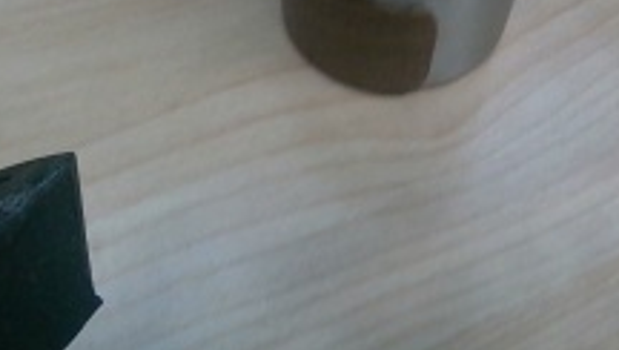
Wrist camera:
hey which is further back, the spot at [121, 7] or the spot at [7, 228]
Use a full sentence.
Out of the spot at [121, 7] and the spot at [7, 228], the one further from the camera is the spot at [121, 7].
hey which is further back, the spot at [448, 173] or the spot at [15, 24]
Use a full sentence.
Out of the spot at [448, 173] and the spot at [15, 24], the one further from the camera is the spot at [15, 24].
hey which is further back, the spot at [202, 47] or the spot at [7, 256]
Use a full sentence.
Out of the spot at [202, 47] and the spot at [7, 256], the one further from the camera is the spot at [202, 47].
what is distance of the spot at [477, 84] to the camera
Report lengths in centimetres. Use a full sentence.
Relative to the camera, the spot at [477, 84] sits at a depth of 17.3 centimetres.
